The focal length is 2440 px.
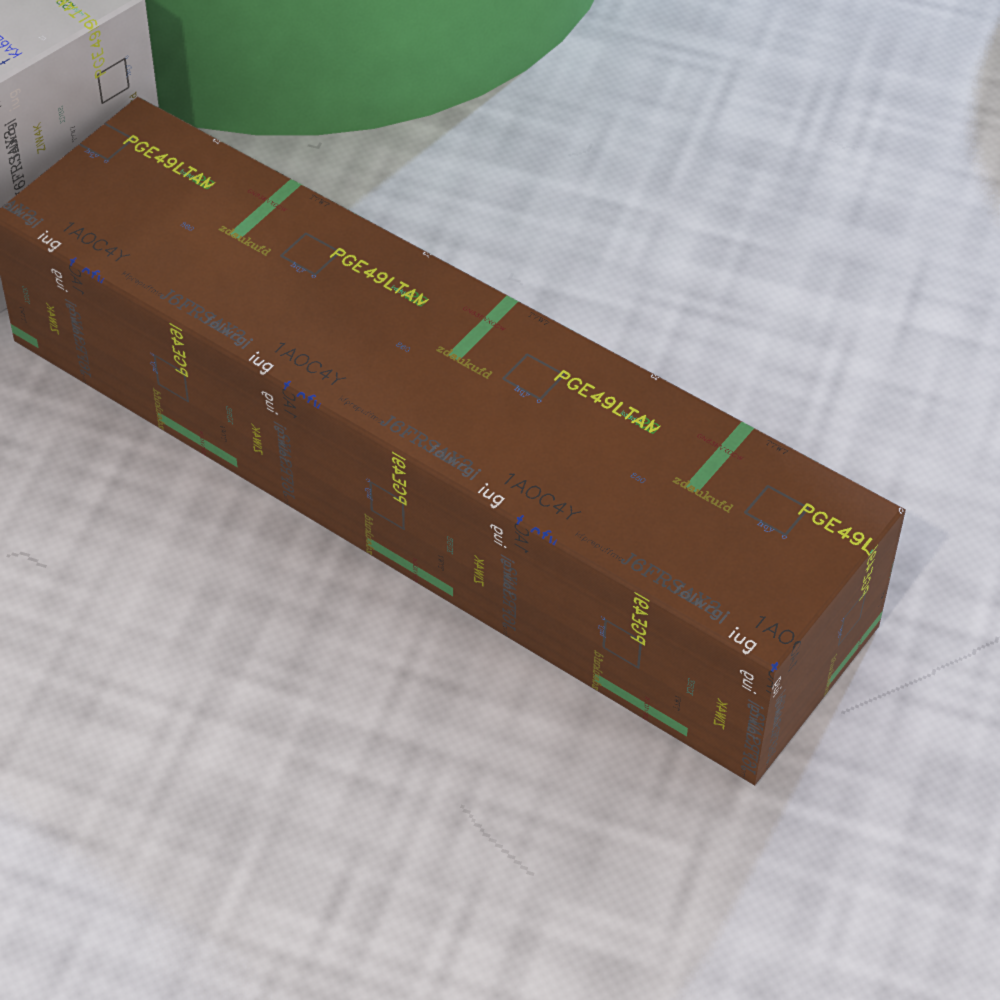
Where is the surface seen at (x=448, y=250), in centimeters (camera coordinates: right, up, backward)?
(-1.2, 5.8, -56.5)

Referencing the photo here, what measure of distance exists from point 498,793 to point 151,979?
7.5 centimetres

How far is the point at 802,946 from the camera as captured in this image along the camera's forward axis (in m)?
0.453

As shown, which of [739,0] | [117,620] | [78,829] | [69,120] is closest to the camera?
[78,829]

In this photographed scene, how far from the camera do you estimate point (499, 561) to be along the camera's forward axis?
478 millimetres

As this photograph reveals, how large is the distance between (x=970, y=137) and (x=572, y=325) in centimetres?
11.6

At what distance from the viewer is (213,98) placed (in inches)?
22.87

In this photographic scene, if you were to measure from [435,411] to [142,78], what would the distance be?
11.6 centimetres

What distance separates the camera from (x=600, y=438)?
0.477 meters

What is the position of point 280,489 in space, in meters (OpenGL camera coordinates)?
(-0.046, 0.002, -0.513)

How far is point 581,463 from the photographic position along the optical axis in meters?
0.473

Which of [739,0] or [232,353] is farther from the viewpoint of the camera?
[739,0]

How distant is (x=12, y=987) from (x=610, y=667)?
128mm

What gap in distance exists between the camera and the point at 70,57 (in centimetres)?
51.8

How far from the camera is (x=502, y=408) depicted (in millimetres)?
482

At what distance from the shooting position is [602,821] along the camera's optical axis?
469 mm

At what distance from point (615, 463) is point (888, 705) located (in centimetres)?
7.4

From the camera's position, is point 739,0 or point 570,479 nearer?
point 570,479

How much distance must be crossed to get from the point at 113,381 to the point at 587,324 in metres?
0.107

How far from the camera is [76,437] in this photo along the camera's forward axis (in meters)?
0.528

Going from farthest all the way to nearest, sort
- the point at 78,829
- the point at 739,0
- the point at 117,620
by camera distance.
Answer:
the point at 739,0 → the point at 117,620 → the point at 78,829

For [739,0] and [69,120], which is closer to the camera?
[69,120]

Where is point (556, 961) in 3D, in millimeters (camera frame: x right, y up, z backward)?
(10, -85, -450)
